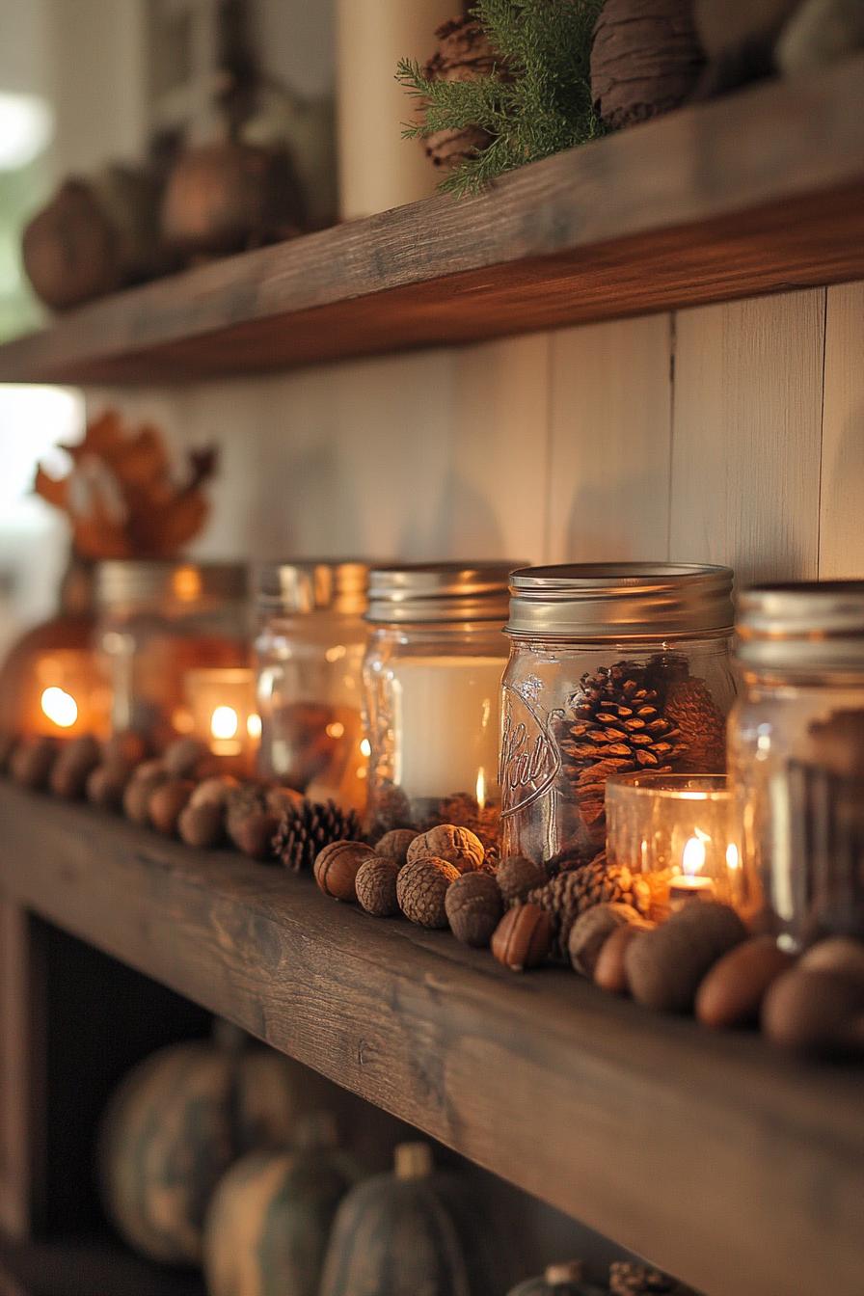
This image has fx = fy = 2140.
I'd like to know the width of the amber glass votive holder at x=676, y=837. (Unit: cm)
4.6 centimeters
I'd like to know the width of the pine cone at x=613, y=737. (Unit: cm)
5.0 centimeters
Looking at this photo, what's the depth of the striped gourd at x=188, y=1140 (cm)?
130.3 centimeters
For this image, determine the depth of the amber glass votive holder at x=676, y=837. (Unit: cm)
81.3 centimeters
